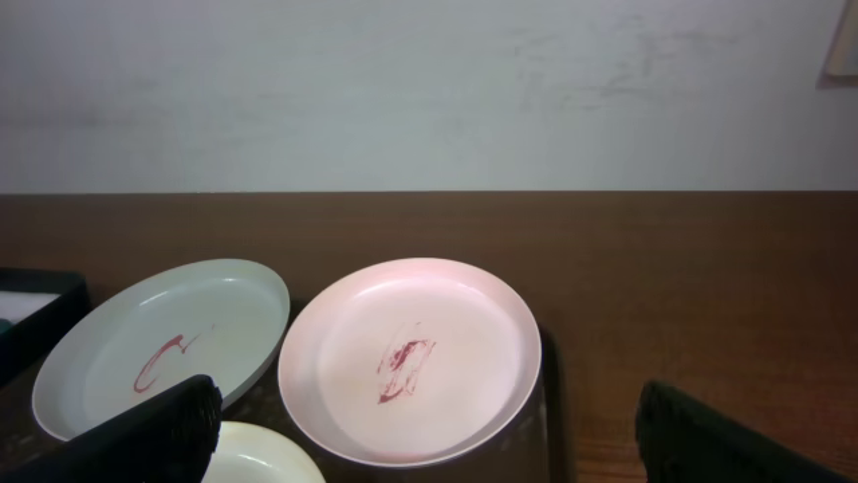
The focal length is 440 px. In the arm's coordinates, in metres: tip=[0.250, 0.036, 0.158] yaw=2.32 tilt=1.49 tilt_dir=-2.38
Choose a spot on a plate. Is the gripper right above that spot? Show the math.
Plate: pixel (195, 322)
Going straight down, the gripper lands: below the image
Error right in the image: about -0.220 m
Error up in the image: about 0.232 m
Image right, in the arm's axes = (cos(yaw), sin(yaw)) = (cos(2.32), sin(2.32)) = (-0.681, 0.732)
Image up, in the arm's axes = (-sin(yaw), cos(yaw)) = (-0.732, -0.681)
Move = error right * image right + error up * image up = -0.220 * (-0.681, 0.732) + 0.232 * (-0.732, -0.681) = (-0.020, -0.319) m
Goal = tip + move = (0.250, 0.036) + (-0.020, -0.319) = (0.230, -0.283) m
Distance to move = sqrt((-0.020)^2 + (-0.319)^2) = 0.320 m
Lined up (within 0.02 m)? 0.320 >= 0.02, so no
